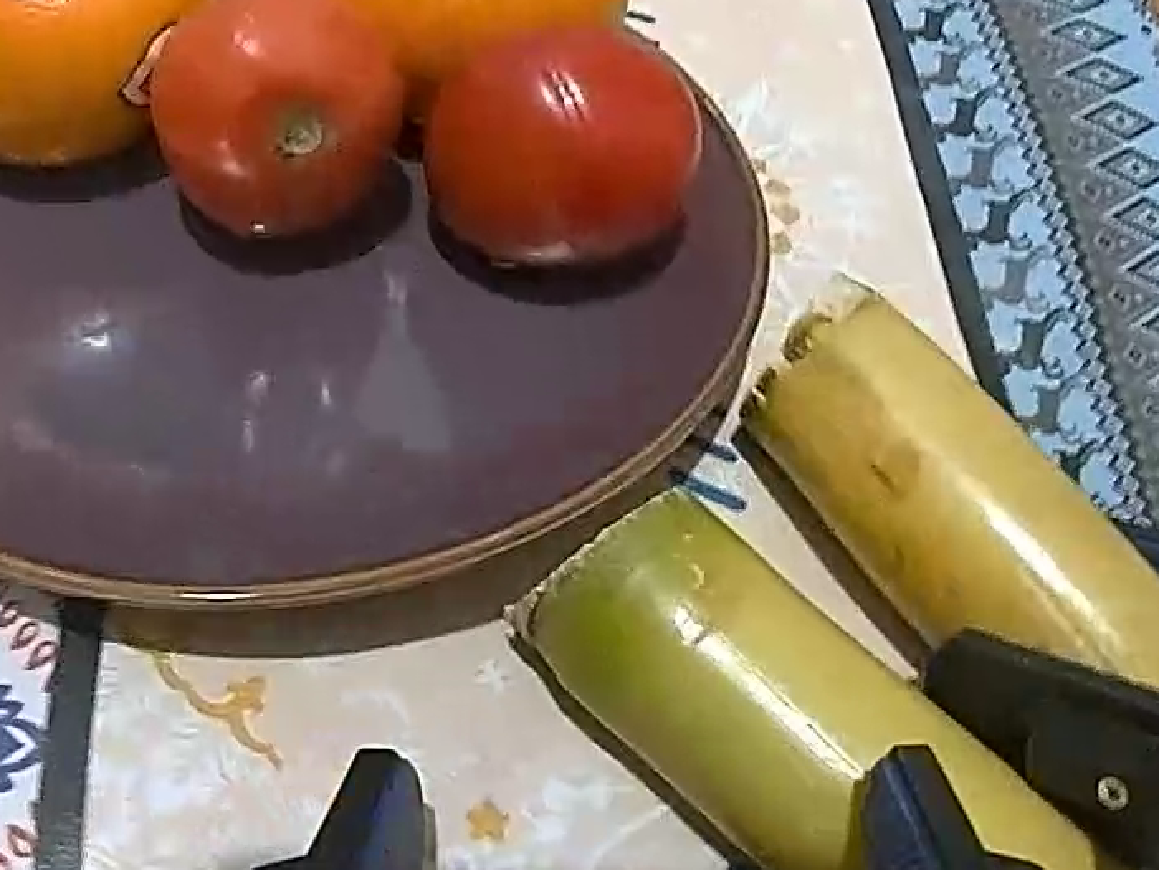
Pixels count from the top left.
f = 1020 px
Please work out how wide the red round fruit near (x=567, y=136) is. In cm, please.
4.8 cm
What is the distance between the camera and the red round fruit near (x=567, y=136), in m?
0.162 m
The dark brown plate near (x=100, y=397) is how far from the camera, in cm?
15.5 cm
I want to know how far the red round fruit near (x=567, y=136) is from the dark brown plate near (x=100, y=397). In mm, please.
91 mm
